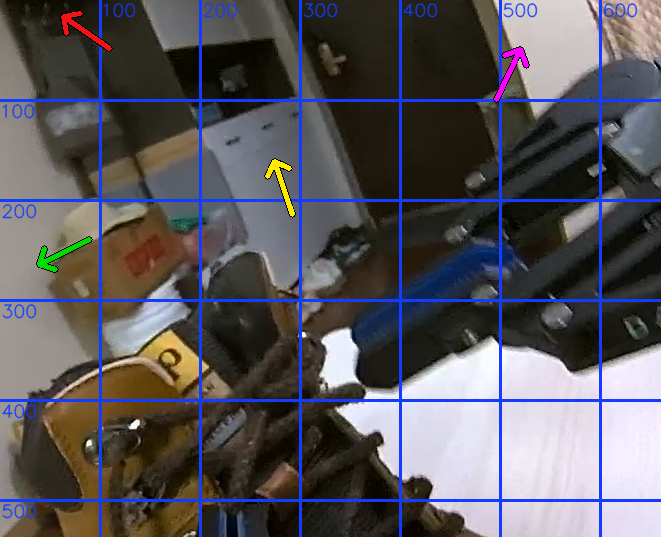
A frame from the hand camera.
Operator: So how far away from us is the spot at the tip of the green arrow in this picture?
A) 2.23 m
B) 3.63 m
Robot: A
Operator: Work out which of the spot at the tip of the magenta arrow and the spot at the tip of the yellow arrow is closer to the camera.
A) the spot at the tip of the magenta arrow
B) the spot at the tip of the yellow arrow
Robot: A
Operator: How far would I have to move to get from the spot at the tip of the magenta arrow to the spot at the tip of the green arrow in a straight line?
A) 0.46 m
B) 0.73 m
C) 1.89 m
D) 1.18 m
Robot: C
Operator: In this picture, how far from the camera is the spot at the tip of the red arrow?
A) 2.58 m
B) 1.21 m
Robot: A
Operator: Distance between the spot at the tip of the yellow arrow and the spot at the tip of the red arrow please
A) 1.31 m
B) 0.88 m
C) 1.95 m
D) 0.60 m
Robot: A
